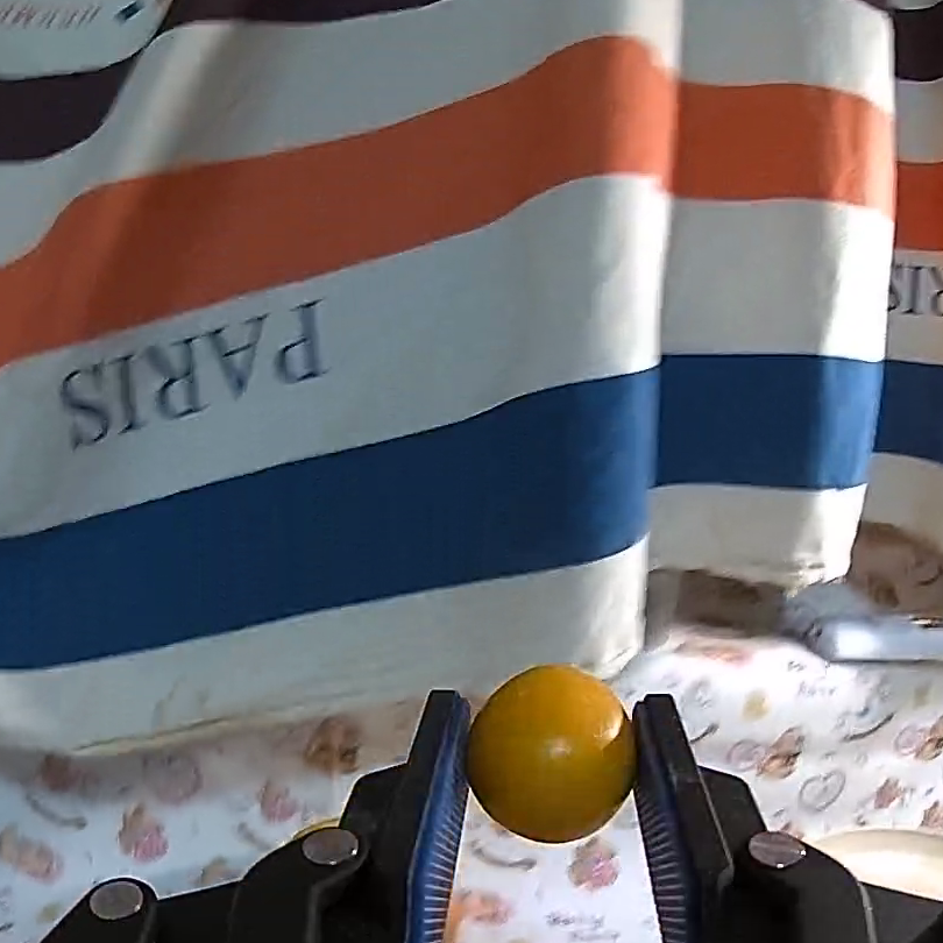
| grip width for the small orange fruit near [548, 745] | 2.7 cm. |
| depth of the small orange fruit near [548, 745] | 10.6 cm. |
